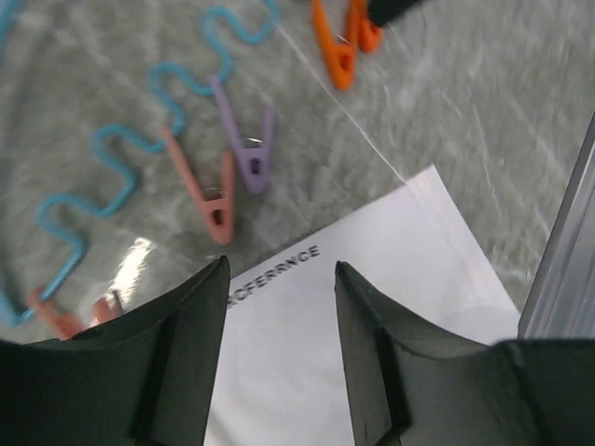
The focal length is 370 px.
To avoid the purple clip at (252, 153), the gripper should sidestep right.
Along the image's vertical axis, the pink clip at (209, 199) is displaced from the underwear at (307, 353) in this direction: up.
If the robot picked up the pink clip at (209, 199), it would carry it to the underwear at (307, 353) by moving it to the right in the frame.
Looking at the image, the underwear at (307, 353) is positioned relative to the purple clip at (252, 153) in this vertical direction: down.
